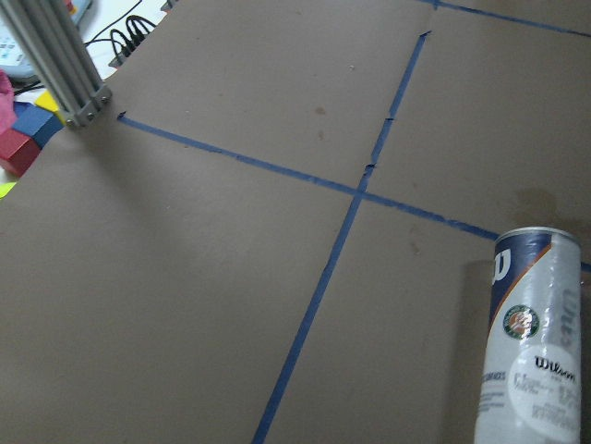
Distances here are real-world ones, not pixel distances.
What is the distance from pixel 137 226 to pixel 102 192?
0.226 ft

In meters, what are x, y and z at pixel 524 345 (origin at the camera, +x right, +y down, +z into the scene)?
(0.192, 0.101, 0.359)

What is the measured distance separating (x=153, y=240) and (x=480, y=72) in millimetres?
497

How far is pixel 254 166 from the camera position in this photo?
0.533 meters

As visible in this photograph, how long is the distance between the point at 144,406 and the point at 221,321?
0.336 feet

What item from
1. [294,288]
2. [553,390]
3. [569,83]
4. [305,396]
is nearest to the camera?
[553,390]

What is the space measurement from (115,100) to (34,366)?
360 mm

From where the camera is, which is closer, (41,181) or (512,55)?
(41,181)

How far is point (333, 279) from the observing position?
0.454m

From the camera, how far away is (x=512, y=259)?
0.399m

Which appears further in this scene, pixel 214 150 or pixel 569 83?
pixel 569 83

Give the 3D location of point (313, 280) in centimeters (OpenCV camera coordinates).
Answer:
(1.9, 5.9, 45.4)

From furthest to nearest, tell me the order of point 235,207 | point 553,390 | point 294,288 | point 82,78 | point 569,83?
point 569,83 > point 82,78 > point 235,207 > point 294,288 > point 553,390

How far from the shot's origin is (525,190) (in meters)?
0.504

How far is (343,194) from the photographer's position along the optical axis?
20.02 inches

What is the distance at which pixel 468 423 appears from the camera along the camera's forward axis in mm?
384

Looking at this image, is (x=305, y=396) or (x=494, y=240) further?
(x=494, y=240)

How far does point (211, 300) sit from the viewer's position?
0.446m

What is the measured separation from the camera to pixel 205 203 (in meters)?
0.507

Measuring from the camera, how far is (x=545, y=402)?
0.338m

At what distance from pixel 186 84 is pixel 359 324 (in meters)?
0.411

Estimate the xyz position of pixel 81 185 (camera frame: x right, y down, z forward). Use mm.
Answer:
(-262, -48, 525)

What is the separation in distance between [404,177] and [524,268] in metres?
0.180
